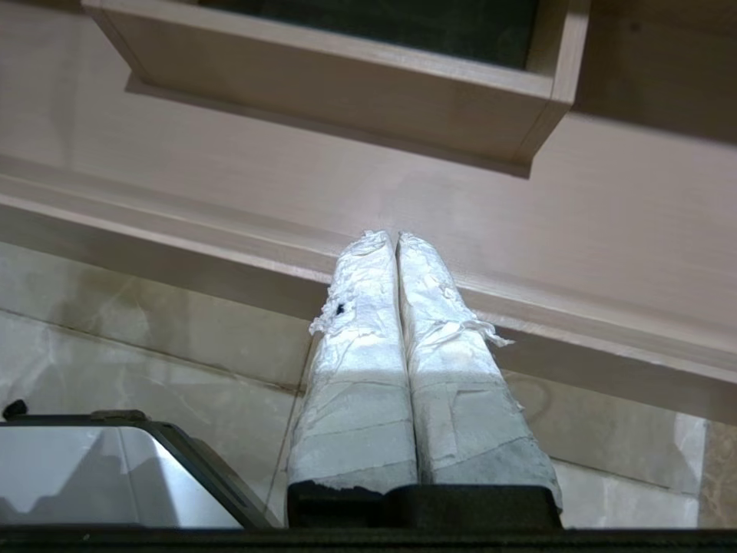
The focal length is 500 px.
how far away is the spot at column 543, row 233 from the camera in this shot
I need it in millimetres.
The camera is 502 mm from the spot at column 543, row 233.

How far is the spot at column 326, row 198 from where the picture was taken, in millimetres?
About 504 mm.

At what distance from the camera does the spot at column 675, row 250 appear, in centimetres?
Maybe 49.9 cm.

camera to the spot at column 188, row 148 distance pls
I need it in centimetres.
51.2 cm from the camera.

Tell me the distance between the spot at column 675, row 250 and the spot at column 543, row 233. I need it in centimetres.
They're about 12.9 cm apart.

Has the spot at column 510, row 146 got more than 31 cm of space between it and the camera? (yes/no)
Yes.

